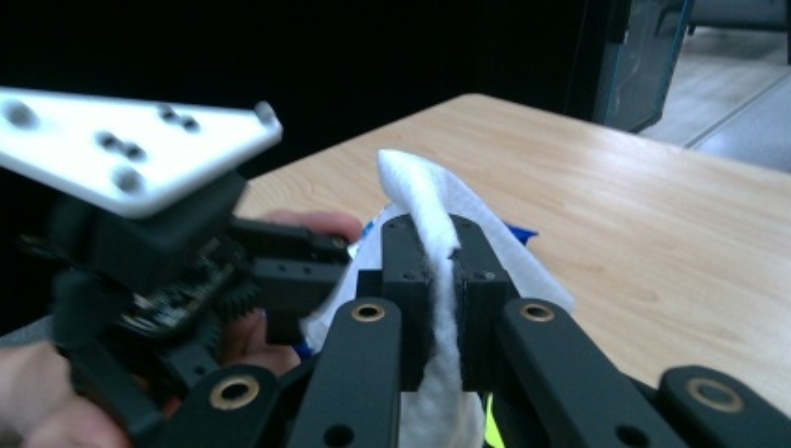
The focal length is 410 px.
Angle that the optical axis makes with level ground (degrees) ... 35 degrees
